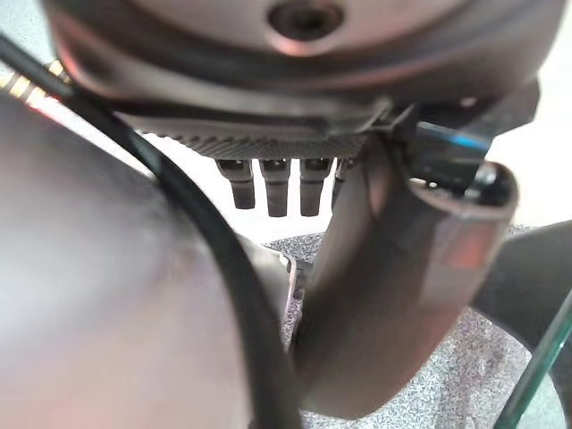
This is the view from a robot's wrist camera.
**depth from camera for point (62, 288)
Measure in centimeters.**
7.1 centimeters

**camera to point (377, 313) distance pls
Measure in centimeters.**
6.9 centimeters

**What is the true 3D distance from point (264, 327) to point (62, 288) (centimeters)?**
5.4 centimeters

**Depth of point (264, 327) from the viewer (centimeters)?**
7.6 centimeters

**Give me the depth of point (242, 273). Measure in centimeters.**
7.7 centimeters

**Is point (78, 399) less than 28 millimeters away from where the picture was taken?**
no

